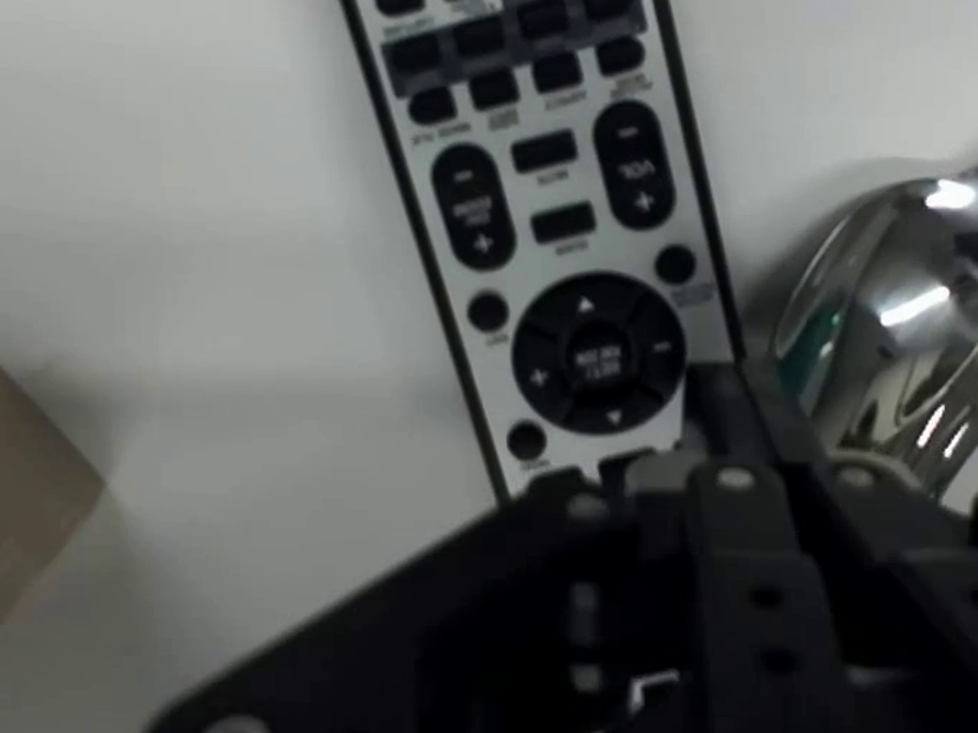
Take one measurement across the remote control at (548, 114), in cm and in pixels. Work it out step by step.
Physical size ≈ 5.0 cm
Endpoints: (388, 150), (686, 84)
Apparent size = √((686 - 388)² + (150 - 84)²) = 305 px
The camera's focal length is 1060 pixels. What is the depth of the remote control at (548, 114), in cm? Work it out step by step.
Distance from the camera = focal length · physical size / apparent size = 1060 · 5.0 / 305 = 17.4 cm
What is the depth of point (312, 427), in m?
0.21
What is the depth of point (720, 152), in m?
0.20
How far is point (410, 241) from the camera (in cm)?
20.1
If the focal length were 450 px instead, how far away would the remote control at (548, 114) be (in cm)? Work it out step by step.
Distance from the camera = focal length · physical size / apparent size = 450 · 5.0 / 305 = 7.4 cm
